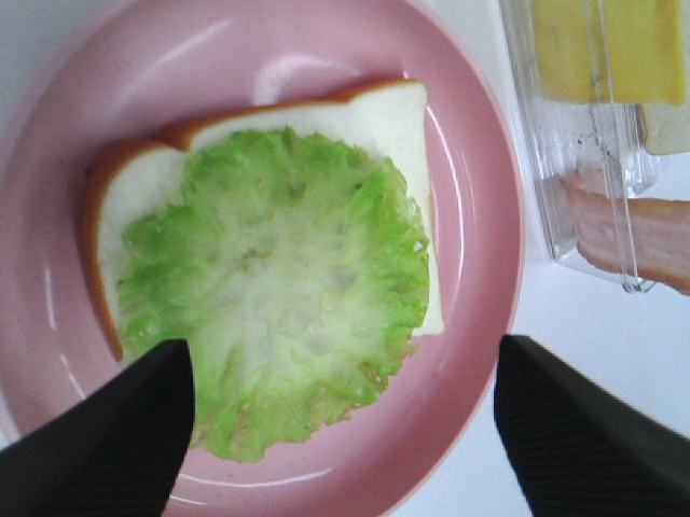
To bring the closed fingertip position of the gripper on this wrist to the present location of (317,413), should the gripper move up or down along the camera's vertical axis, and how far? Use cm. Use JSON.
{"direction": "down", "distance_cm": 3.7}

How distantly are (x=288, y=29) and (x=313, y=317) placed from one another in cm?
10.3

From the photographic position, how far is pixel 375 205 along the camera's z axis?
19.5 cm

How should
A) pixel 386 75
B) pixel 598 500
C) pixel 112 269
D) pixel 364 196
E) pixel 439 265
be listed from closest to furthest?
pixel 598 500, pixel 112 269, pixel 364 196, pixel 386 75, pixel 439 265

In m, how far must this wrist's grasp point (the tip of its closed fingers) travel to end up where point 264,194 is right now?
0.073

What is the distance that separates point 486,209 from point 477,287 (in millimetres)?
38

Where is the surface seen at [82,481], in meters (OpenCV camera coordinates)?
(-0.035, 0.033, 0.072)

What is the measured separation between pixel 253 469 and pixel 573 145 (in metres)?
0.211

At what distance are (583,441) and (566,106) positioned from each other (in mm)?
214

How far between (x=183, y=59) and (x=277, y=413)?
0.414 ft

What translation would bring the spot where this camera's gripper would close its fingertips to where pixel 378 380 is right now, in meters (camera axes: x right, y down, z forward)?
(0.014, 0.027, 0.094)

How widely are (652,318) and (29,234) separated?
40.1cm

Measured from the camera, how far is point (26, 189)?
0.148m

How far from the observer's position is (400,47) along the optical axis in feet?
0.679

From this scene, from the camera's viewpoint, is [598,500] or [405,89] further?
[405,89]

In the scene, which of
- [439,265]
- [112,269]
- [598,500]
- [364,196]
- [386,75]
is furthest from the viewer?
[439,265]

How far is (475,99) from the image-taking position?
219mm

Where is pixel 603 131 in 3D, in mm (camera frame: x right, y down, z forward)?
(120, -48, 248)

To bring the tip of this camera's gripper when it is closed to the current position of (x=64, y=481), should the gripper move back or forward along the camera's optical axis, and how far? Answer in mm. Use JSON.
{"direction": "back", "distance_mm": 54}

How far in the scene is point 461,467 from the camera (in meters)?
0.293

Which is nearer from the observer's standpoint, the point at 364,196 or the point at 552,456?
the point at 552,456

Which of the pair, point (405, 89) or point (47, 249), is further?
point (405, 89)

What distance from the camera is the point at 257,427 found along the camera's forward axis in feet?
0.623

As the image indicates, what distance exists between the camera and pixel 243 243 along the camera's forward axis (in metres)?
0.172

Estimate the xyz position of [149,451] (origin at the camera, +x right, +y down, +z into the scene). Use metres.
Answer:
(-0.035, 0.039, 0.096)

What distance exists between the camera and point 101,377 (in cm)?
17.5

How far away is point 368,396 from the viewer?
21.3 cm
